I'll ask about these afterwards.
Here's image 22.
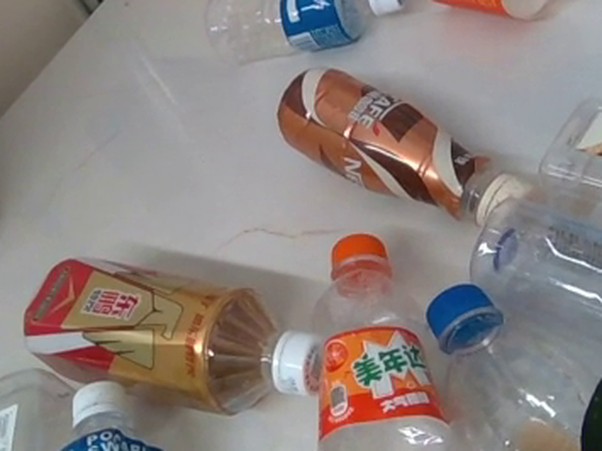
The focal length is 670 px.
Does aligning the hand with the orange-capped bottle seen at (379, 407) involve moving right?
yes
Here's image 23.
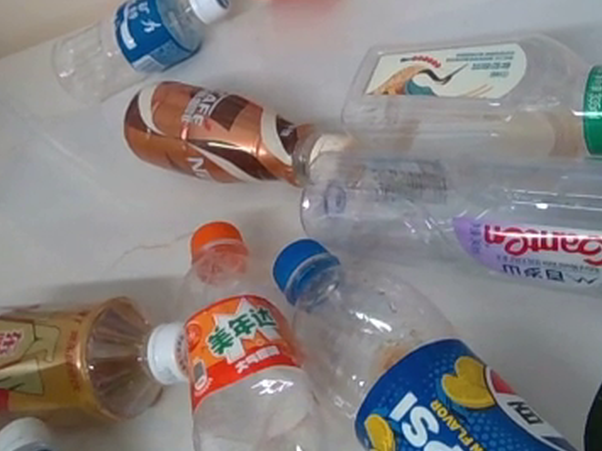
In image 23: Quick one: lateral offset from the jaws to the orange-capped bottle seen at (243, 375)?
0.7 centimetres left
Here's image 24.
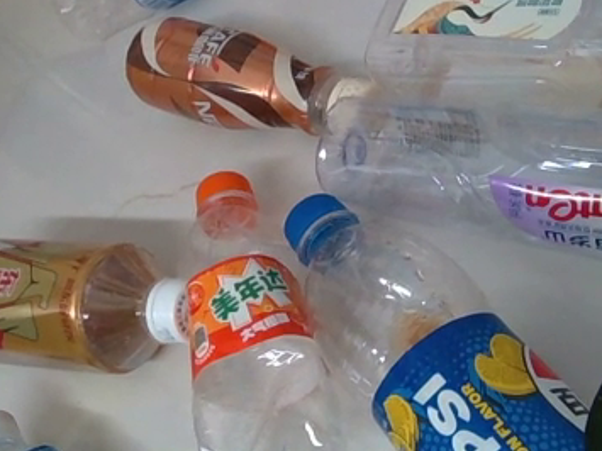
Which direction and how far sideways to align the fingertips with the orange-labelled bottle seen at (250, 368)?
0.4 centimetres left
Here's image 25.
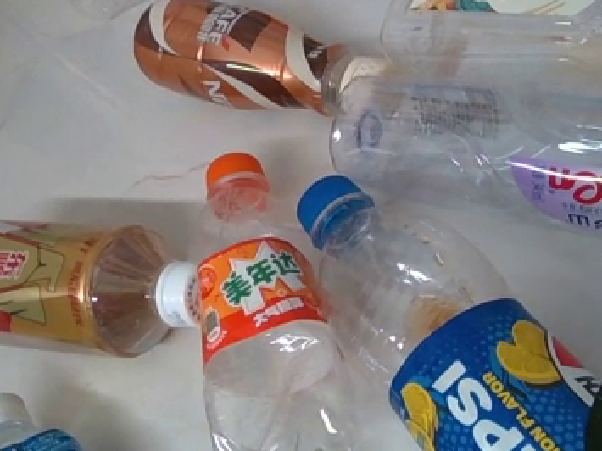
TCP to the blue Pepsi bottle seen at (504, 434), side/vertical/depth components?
6.9 centimetres right, 7.9 centimetres down, 6.3 centimetres forward
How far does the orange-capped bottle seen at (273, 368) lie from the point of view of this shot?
24.5 centimetres
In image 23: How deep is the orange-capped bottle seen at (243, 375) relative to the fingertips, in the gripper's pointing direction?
14.5 centimetres
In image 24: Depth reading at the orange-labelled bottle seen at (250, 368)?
25.5 centimetres
